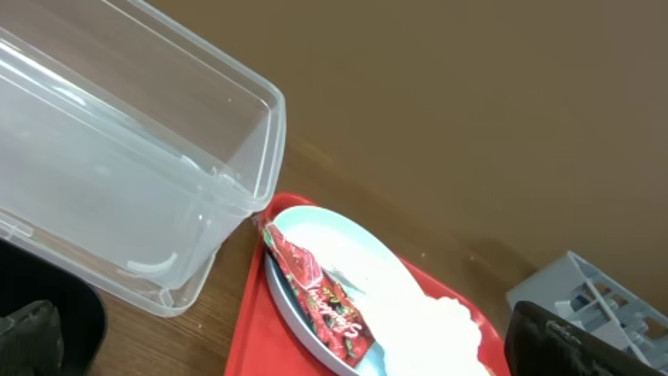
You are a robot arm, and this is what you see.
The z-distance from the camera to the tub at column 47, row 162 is 23.0 cm.
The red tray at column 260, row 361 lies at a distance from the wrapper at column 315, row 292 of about 7.2 cm.
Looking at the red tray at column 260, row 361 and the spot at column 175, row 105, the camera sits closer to the red tray at column 260, row 361.
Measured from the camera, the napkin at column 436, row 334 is 38.5 cm away.
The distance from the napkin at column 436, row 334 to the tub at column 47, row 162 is 30.8 cm.
